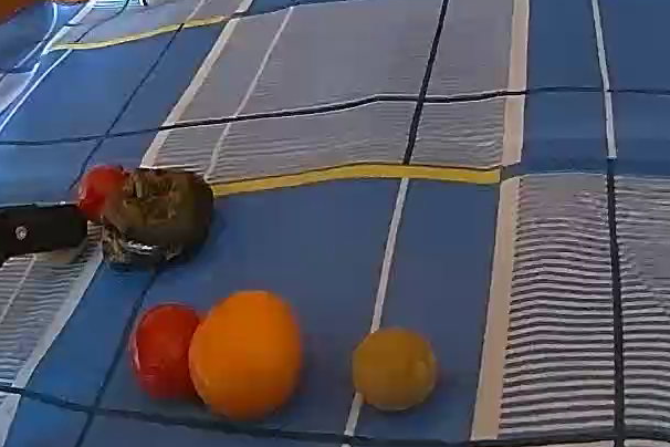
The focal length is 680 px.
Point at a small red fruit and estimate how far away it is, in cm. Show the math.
Location: (163, 335)
Edges: (161, 398), (166, 303)
Apparent span = √((166 − 161)² + (398 − 303)²) = 95 px
Actual span ≈ 3.1 cm
Distance = focal length × actual span / apparent span = 680 × 3.1 / 95 = 22.2 cm
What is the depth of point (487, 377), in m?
0.194
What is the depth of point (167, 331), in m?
0.209
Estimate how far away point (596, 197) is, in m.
0.228
